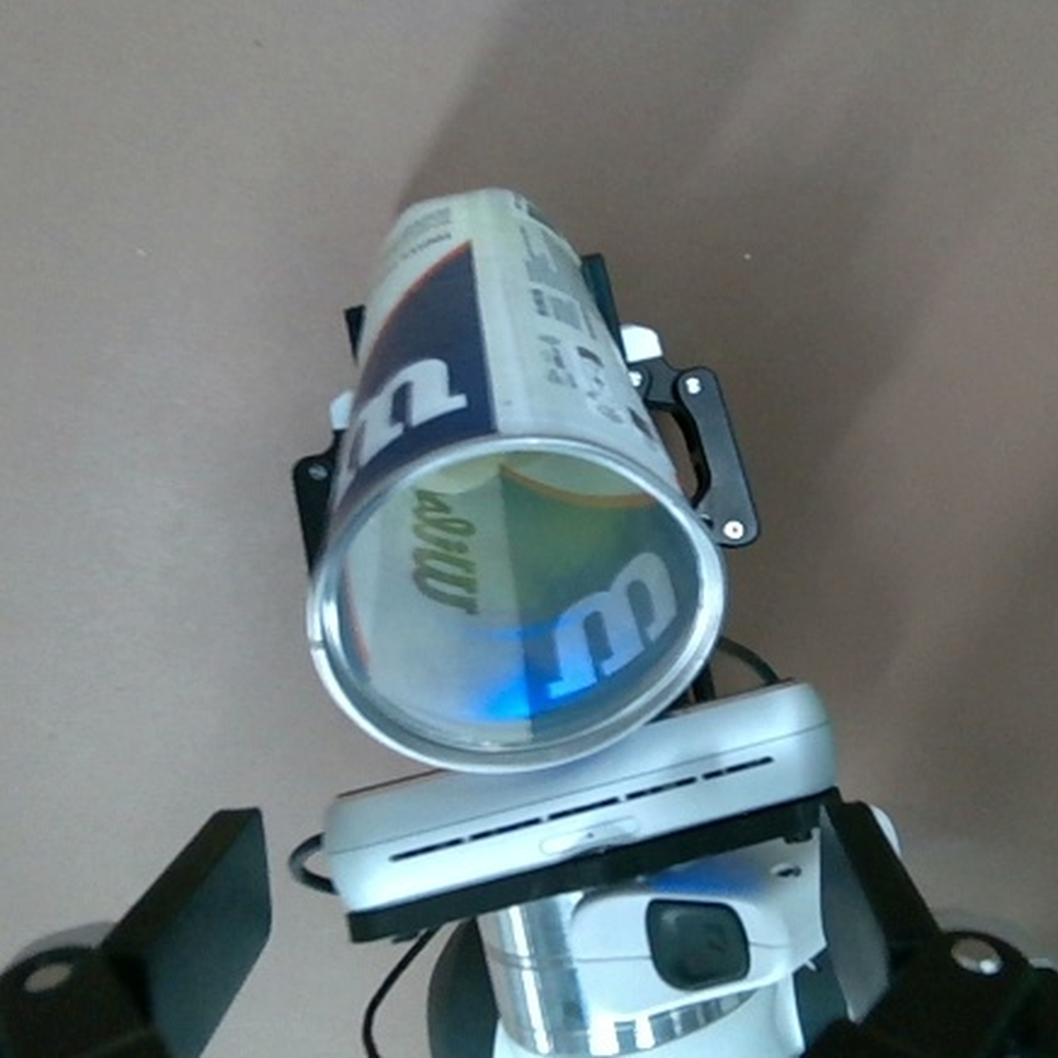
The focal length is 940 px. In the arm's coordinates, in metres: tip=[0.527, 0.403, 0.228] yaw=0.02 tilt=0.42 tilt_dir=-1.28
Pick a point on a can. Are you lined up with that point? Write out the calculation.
Can: pixel (518, 578)
Spot straight below the gripper: (525, 622)
Offset right in the picture ~ -0.001 m
Offset up in the picture ~ 0.002 m
Picture right, in the arm's axes = (cos(yaw), sin(yaw)) = (cos(0.02), sin(0.02)) = (1.000, 0.020)
Picture up, in the arm's axes = (-sin(yaw), cos(yaw)) = (-0.020, 1.000)
Move = offset right * picture right + offset up * picture up = -0.001 * (1.000, 0.020) + 0.002 * (-0.020, 1.000) = (-0.001, 0.002) m
Target = tip + move = (0.527, 0.403) + (-0.001, 0.002) = (0.526, 0.405) m
Distance to move = sqrt((-0.001)**2 + 0.002**2) = 0.002 m
Lined up (within 0.02 m)? 0.002 < 0.02, so yes
